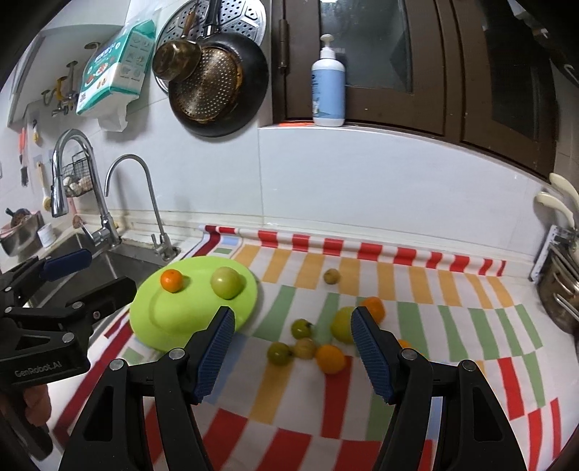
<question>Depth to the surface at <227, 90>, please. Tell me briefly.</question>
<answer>From the lens, the surface at <227, 90> is about 30.2 cm away.</answer>
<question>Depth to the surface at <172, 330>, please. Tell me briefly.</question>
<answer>From the lens, the surface at <172, 330> is about 27.6 cm away.</answer>
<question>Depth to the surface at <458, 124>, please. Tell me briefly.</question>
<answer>From the lens, the surface at <458, 124> is about 31.2 cm away.</answer>
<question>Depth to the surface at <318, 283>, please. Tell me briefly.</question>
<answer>From the lens, the surface at <318, 283> is about 37.7 cm away.</answer>
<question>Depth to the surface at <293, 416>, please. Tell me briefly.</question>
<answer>From the lens, the surface at <293, 416> is about 18.8 cm away.</answer>
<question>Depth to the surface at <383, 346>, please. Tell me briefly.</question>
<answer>From the lens, the surface at <383, 346> is about 7.8 cm away.</answer>
